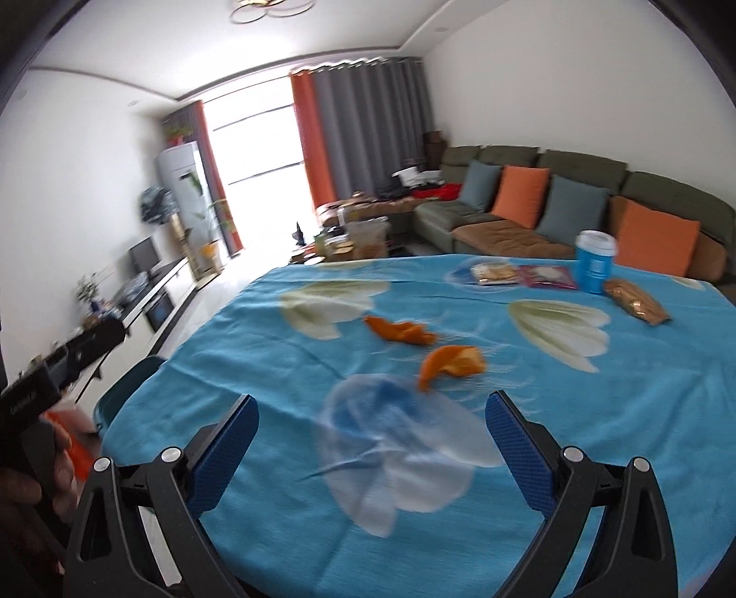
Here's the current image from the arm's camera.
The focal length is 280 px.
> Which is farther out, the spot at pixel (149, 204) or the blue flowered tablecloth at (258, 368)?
Between the spot at pixel (149, 204) and the blue flowered tablecloth at (258, 368), the more distant from the lens is the spot at pixel (149, 204).
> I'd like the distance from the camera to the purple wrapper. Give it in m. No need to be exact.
The picture puts the purple wrapper at a depth of 0.3 m.
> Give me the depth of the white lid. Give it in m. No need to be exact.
The camera sees the white lid at a depth of 0.3 m.
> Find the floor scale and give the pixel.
I don't see the floor scale anywhere in the frame.
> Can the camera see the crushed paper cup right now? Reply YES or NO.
NO.
